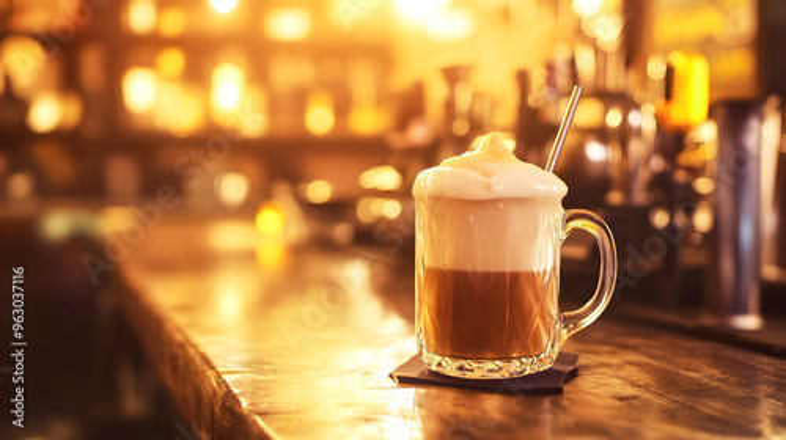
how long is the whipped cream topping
3.2 inches
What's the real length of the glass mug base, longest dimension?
2.8 inches
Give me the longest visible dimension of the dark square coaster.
4.1 inches
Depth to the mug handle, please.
27.3 inches
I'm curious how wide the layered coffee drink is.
3.1 inches
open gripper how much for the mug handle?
1.4 inches
